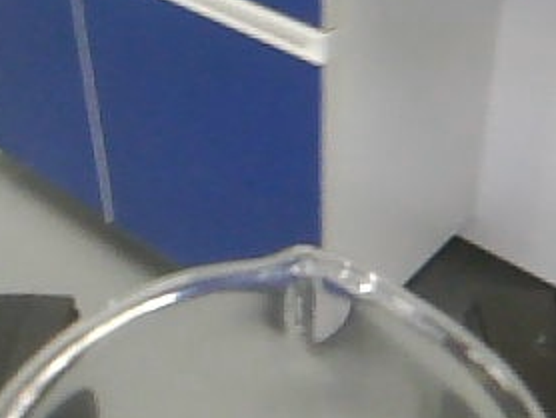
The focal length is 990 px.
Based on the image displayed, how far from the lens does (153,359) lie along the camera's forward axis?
0.359 feet

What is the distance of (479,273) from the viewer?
1443 millimetres

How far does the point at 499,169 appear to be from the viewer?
1.34 metres

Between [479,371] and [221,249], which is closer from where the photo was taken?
[479,371]

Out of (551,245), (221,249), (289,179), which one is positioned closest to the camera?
(289,179)

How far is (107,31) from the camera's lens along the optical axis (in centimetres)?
117.7

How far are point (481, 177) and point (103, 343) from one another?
4.253 feet

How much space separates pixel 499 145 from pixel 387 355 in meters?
1.24

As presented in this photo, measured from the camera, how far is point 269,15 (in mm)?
962

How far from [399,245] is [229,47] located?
1.207 ft

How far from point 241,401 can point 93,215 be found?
1498 millimetres

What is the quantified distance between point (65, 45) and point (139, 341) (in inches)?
47.27

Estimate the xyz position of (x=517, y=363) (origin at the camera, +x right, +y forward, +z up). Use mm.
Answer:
(25, 106, -16)

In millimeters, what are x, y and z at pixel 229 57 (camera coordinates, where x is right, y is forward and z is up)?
(-51, 1040, 161)

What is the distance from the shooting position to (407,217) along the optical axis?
123.4 centimetres

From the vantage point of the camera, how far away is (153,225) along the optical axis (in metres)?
1.34

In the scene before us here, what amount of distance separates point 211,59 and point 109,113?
0.844ft

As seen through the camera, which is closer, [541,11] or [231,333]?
[231,333]

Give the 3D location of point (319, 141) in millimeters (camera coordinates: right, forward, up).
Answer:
(43, 1013, 69)

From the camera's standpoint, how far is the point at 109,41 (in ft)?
3.88

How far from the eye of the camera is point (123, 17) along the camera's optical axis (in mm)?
1139

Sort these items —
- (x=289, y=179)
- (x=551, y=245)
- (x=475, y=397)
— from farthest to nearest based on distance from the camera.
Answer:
(x=551, y=245) > (x=289, y=179) > (x=475, y=397)

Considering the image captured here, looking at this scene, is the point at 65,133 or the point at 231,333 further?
the point at 65,133
